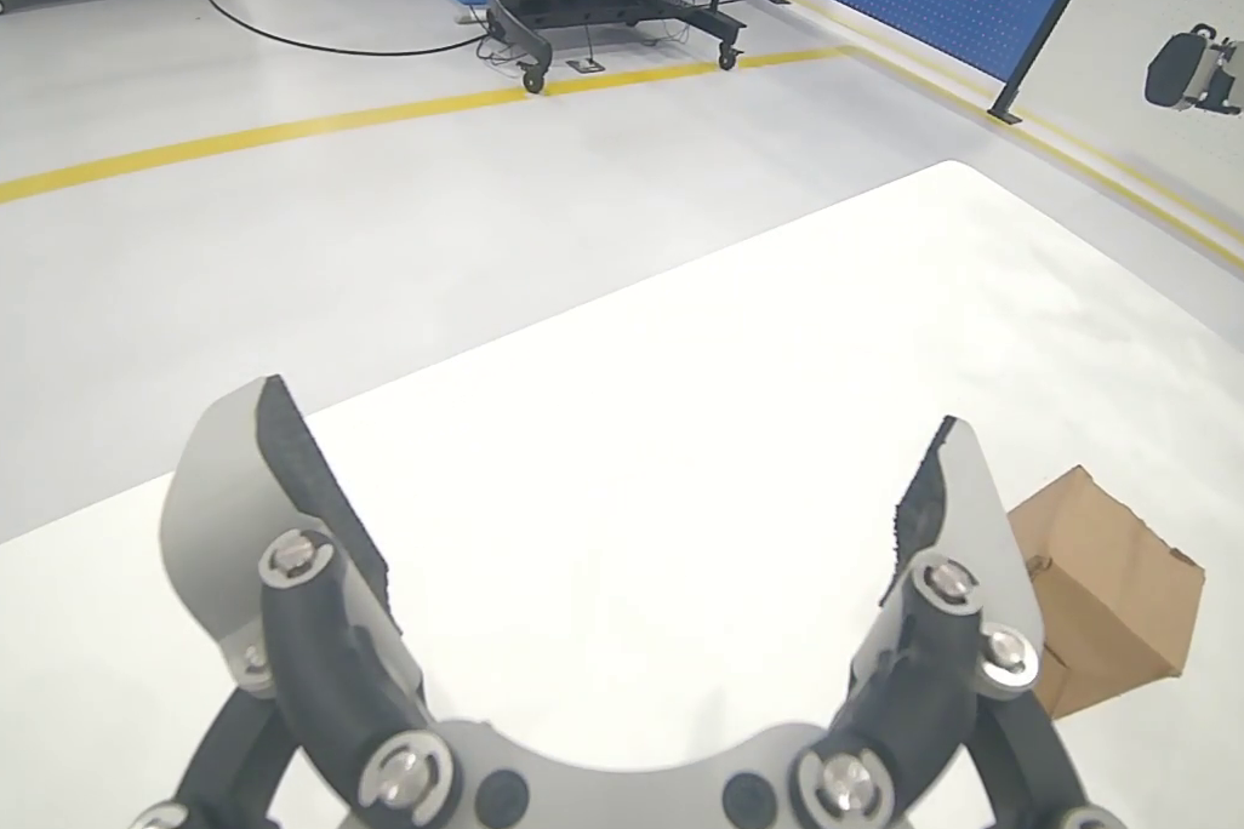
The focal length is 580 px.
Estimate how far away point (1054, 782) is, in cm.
6.8
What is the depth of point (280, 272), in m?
1.196
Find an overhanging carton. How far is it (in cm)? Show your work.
Location: (1116, 593)
Edge pixels: (1097, 486), (1128, 689)
Apparent span = √((1128 − 1097)² + (689 − 486)²) = 205 px
Real span ≈ 9.8 cm
Depth = focal length × real span / apparent span = 580 × 9.8 / 205 = 27.7 cm
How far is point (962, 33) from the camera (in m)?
2.743
